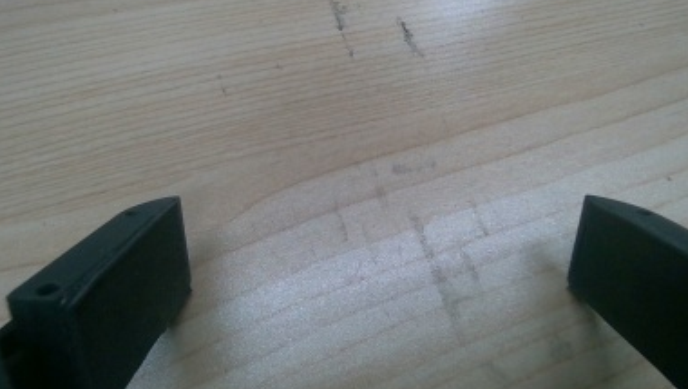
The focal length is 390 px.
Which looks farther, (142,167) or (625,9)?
(625,9)

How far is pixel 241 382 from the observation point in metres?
0.088

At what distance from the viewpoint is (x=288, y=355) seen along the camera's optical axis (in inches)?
3.58

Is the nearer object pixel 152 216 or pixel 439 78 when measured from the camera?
pixel 152 216

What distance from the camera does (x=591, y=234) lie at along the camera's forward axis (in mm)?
77

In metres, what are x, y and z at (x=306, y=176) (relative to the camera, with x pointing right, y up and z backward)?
(-0.010, 0.005, -0.110)

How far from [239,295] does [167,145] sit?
5.1 centimetres

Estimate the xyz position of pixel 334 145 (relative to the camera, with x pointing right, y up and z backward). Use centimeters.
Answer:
(-0.3, 1.4, -11.5)

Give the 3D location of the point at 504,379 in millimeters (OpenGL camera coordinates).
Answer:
(36, -42, -89)

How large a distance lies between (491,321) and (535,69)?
0.271ft

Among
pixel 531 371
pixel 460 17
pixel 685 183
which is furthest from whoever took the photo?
pixel 460 17

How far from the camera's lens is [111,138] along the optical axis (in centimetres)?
11.5

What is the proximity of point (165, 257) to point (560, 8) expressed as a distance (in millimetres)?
151

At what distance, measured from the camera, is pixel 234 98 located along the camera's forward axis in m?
0.122

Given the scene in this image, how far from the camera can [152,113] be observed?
11.9cm

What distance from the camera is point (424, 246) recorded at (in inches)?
4.02

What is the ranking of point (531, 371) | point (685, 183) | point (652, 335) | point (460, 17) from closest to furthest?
point (652, 335)
point (531, 371)
point (685, 183)
point (460, 17)

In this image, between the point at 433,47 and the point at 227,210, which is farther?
the point at 433,47

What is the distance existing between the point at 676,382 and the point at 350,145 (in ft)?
0.278

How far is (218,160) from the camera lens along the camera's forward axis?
11.2 centimetres

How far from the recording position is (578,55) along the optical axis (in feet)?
0.426

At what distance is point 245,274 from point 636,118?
0.123 meters

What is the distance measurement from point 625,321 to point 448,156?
0.058 metres
